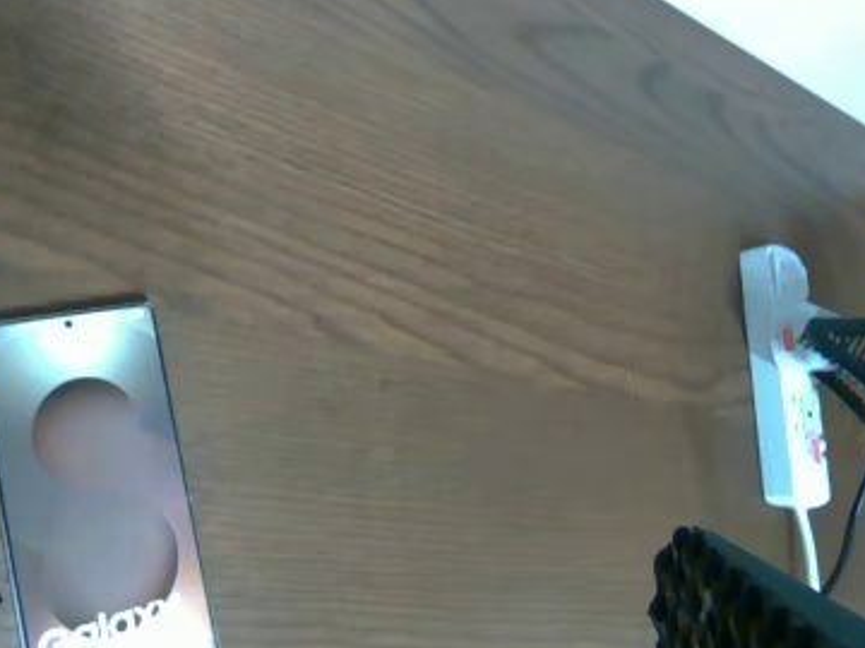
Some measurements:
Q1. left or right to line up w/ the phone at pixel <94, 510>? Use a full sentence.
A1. With the gripper as reference, the phone at pixel <94, 510> sits to the left.

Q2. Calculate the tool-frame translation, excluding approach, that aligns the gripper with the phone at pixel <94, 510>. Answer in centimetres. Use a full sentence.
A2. The in-plane displacement from the gripper axis to the phone at pixel <94, 510> amounts to 9 centimetres to the left and 15 centimetres down.

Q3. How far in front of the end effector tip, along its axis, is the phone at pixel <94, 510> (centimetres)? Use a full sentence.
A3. Projected onto the approach axis, the distance from the fingertips to the phone at pixel <94, 510> comes to 18 centimetres.

